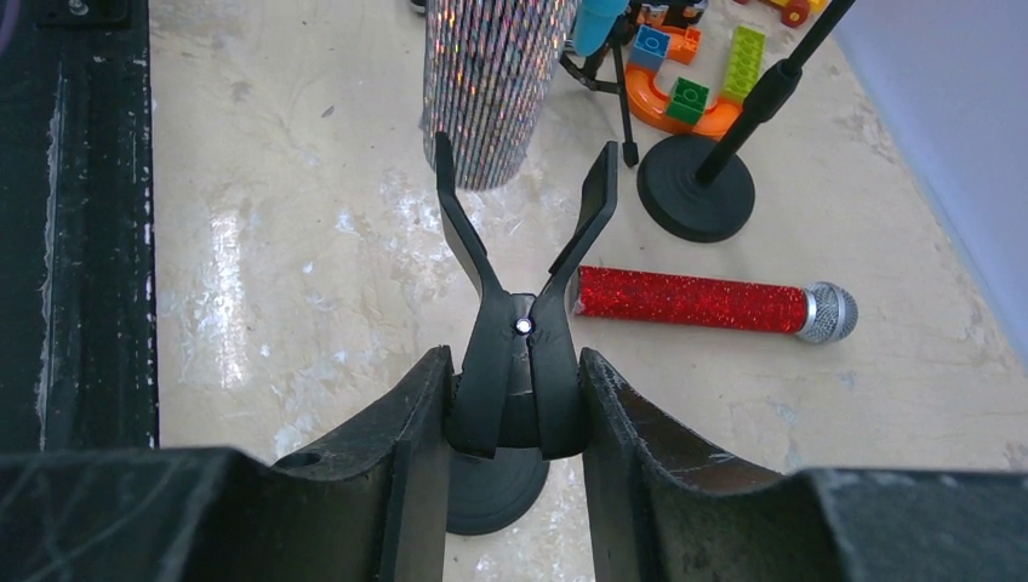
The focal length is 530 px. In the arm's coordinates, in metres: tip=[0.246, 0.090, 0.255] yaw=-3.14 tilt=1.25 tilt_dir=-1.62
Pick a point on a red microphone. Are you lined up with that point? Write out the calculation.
Red microphone: at (811, 312)
Where the gripper would land if lowered straight down: (517, 391)
Offset right in the image ≈ 0.261 m
Offset up in the image ≈ 0.125 m
Image right, in the arm's axes = (cos(yaw), sin(yaw)) = (cos(-3.14), sin(-3.14)) = (-1.000, -0.002)
Image up, in the arm's axes = (-sin(yaw), cos(yaw)) = (0.002, -1.000)
Move = offset right × image right + offset up × image up = 0.261 × (-1.000, -0.002) + 0.125 × (0.002, -1.000) = (-0.261, -0.126) m
Target = tip + move = (0.246, 0.090) + (-0.261, -0.126) = (-0.015, -0.036) m
Length of the move = √((-0.261)² + (-0.126)²) = 0.290 m
Lined up (within 0.02 m)? 0.290 ≥ 0.02, so no
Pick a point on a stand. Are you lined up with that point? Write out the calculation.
Stand: at (697, 190)
Where the gripper would land if lowered straight down: (517, 391)
Offset right in the image ≈ 0.192 m
Offset up in the image ≈ 0.246 m
Image right, in the arm's axes = (cos(yaw), sin(yaw)) = (cos(-3.14), sin(-3.14)) = (-1.000, -0.002)
Image up, in the arm's axes = (-sin(yaw), cos(yaw)) = (0.002, -1.000)
Move = offset right × image right + offset up × image up = 0.192 × (-1.000, -0.002) + 0.246 × (0.002, -1.000) = (-0.192, -0.246) m
Target = tip + move = (0.246, 0.090) + (-0.192, -0.246) = (0.054, -0.156) m
Length of the move = √((-0.192)² + (-0.246)²) = 0.312 m
Lined up (within 0.02 m)? 0.312 ≥ 0.02, so no
